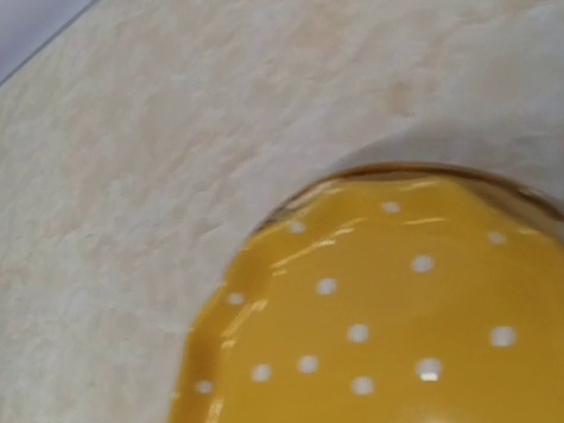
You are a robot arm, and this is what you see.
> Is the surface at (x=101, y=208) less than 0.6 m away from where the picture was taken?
Yep
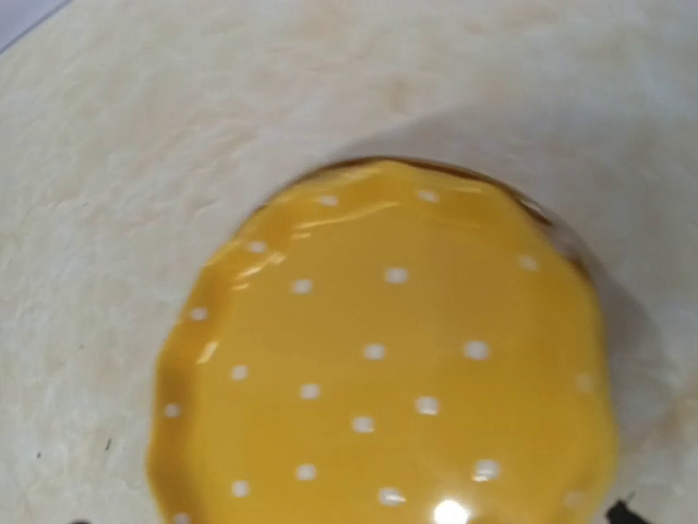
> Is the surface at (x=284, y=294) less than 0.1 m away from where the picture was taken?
Nope
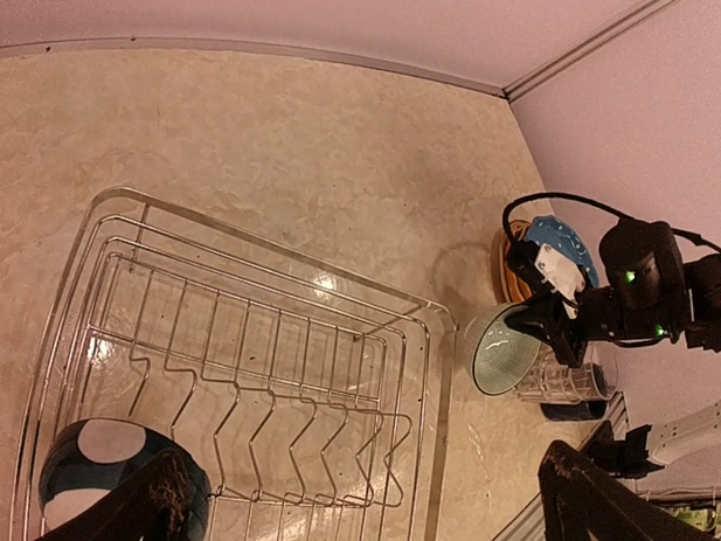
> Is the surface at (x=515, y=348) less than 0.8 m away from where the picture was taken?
Yep
